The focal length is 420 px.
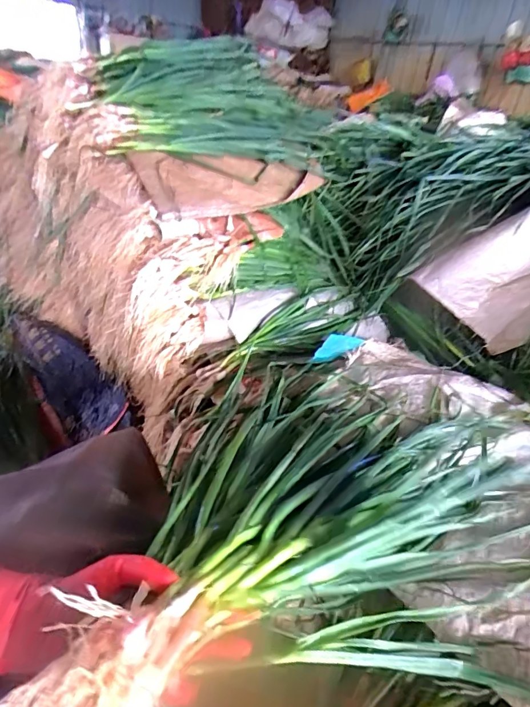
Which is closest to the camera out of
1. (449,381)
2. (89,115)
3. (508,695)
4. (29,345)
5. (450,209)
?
(508,695)

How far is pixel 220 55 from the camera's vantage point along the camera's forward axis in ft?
3.164

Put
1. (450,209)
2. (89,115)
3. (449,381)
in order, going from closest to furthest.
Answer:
(449,381)
(89,115)
(450,209)

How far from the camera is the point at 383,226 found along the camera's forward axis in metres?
1.030

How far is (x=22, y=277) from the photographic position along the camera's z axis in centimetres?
128.5

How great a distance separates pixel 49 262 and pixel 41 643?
3.488 feet

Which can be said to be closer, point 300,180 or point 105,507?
point 105,507

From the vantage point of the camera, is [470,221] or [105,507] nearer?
[105,507]

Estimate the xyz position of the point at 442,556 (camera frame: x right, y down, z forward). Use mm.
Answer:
(191, 218, 446)

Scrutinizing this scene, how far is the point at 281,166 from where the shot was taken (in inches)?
39.67

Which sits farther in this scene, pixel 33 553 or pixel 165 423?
pixel 165 423

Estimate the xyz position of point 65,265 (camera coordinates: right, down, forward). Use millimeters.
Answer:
(-503, -221, 1047)

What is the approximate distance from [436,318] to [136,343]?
701 mm

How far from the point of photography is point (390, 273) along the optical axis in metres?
1.004

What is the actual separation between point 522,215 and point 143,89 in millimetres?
870

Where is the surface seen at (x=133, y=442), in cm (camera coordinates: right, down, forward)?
(-17.1, 11.6, 54.2)

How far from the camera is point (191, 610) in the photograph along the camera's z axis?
29.6cm

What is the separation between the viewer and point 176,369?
0.787 m

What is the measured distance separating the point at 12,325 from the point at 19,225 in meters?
0.402

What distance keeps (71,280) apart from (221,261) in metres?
0.518

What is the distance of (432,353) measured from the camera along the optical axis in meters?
1.023

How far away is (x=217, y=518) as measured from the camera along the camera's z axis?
1.288ft

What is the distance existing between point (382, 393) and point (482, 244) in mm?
457
